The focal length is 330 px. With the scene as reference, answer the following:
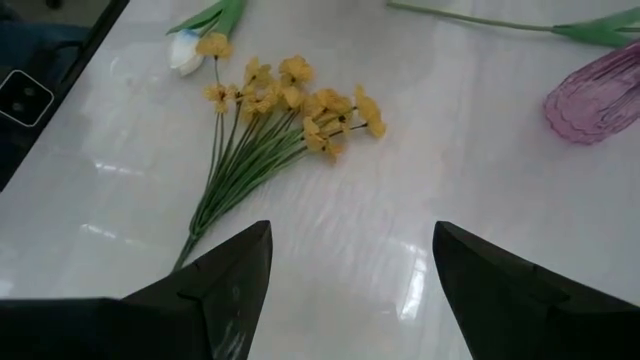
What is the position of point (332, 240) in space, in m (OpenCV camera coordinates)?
(0.007, 0.052, 0.284)

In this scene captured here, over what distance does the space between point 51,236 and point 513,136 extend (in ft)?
1.46

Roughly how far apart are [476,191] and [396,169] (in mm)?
76

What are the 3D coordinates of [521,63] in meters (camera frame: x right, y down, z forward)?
(0.212, -0.127, 0.343)

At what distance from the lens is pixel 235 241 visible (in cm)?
8.6

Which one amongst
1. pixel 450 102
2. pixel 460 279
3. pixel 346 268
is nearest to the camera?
pixel 460 279

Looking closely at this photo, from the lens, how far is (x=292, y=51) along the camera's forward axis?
353 millimetres

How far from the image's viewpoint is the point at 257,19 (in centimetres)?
36.9

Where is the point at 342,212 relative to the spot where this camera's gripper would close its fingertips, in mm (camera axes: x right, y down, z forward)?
(6, 9, 184)

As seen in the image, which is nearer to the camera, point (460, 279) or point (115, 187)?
point (460, 279)

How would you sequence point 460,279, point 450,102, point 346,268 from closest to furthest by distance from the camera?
point 460,279 < point 346,268 < point 450,102

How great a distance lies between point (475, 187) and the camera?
0.977ft

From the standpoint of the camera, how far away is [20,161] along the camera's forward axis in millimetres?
317

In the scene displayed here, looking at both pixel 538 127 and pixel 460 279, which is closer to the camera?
pixel 460 279

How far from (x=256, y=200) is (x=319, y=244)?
0.07 meters

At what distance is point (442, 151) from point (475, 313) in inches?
9.86

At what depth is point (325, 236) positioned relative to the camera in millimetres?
286

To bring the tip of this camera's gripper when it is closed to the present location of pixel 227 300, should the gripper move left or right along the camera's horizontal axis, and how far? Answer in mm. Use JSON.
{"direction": "left", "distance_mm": 31}

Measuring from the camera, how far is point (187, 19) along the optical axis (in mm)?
371

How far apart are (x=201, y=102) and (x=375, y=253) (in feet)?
0.76

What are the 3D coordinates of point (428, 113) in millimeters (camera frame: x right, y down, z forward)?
(105, -69, 324)

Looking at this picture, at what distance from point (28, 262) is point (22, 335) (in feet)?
1.12

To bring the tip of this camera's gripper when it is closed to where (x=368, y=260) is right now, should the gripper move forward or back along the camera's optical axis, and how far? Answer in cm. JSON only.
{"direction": "forward", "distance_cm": 16.9}

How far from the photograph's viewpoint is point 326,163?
1.012ft

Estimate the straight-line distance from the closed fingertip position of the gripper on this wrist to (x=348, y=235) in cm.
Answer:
17.9

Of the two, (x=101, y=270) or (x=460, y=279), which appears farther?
(x=101, y=270)

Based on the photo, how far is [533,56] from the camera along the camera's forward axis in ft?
1.13
